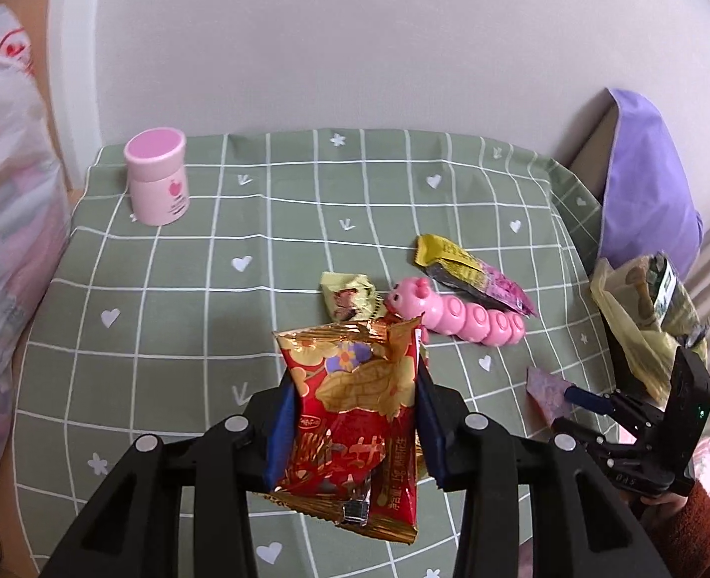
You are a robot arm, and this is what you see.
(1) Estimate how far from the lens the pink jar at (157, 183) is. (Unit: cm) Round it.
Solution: 18
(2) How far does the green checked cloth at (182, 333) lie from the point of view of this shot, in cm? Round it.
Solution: 18
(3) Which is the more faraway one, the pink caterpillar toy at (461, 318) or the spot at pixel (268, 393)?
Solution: pink caterpillar toy at (461, 318)
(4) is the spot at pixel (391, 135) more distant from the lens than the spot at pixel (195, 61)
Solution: yep
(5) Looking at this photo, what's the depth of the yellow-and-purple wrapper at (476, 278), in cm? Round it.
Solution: 26
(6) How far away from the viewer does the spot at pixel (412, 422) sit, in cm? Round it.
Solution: 9
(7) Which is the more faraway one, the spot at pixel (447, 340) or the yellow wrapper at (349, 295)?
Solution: spot at pixel (447, 340)
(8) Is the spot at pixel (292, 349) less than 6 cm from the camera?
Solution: nope
